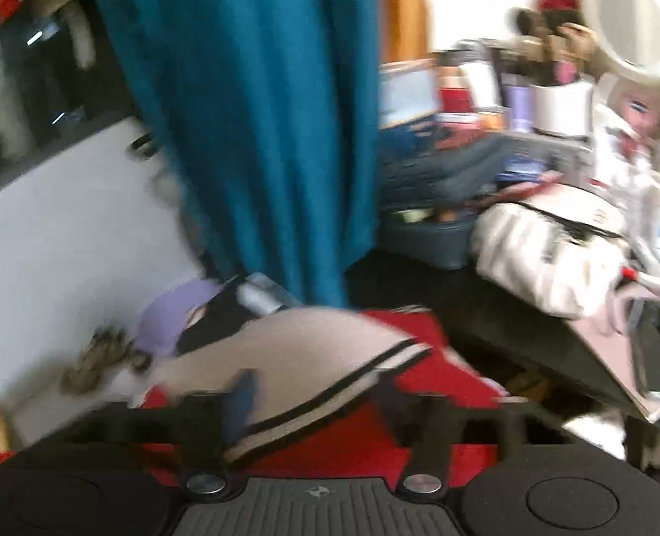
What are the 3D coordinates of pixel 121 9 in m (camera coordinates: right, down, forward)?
(-0.219, -0.283, 0.284)

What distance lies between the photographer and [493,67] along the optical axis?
1.887 ft

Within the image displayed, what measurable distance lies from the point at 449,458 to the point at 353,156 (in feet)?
1.421

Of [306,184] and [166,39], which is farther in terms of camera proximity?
[306,184]

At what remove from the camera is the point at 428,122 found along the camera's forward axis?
59.5 centimetres

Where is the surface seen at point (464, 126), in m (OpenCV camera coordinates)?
(0.235, -0.248, 0.593)

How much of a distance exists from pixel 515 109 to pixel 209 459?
717 mm

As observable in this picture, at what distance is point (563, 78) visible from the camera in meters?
0.475

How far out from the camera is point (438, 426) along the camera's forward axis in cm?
7.4

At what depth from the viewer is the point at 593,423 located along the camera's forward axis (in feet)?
1.119

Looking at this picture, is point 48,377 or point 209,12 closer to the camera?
point 209,12

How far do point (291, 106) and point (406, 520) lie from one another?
0.396 metres

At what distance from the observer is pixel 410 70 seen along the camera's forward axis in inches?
21.63

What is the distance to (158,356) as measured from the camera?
1.383 meters

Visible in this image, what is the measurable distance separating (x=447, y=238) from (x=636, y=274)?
29.2 cm

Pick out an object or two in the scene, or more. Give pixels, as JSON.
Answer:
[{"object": "beige striped band", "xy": [332, 389]}]

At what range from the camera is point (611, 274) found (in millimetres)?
347

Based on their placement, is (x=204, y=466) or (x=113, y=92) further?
(x=113, y=92)
